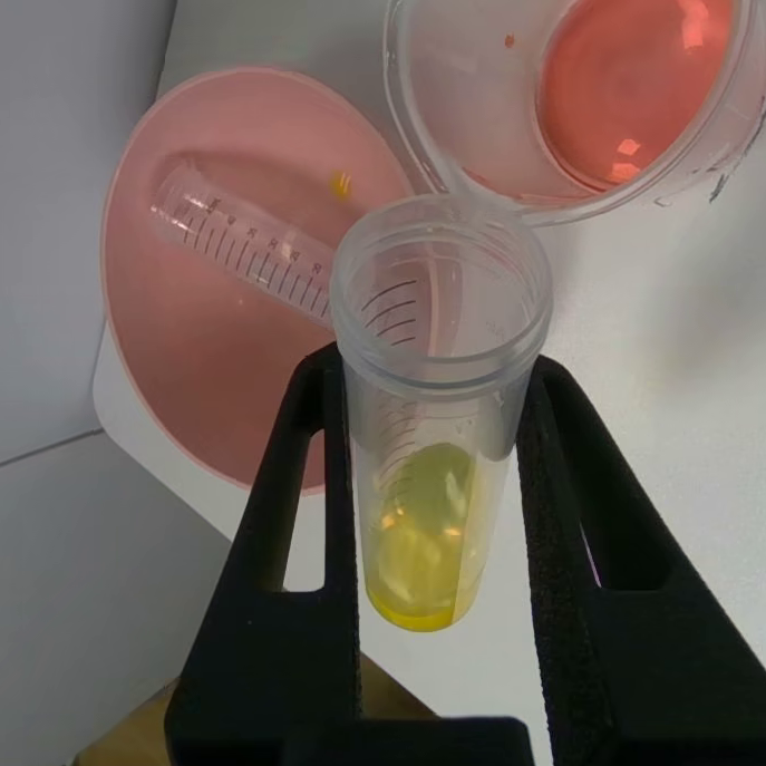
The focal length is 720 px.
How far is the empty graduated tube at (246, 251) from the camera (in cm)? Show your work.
Physical span ≈ 2.7 cm
Edge pixels: (233, 274), (268, 214)
Apparent span = √((268 − 233)² + (274 − 214)²) = 69 px
Distance = focal length × physical span ÷ apparent span = 720 × 2.7 ÷ 69 = 28.2 cm
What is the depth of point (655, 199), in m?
0.244
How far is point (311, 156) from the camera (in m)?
0.288
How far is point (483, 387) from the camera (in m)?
0.106
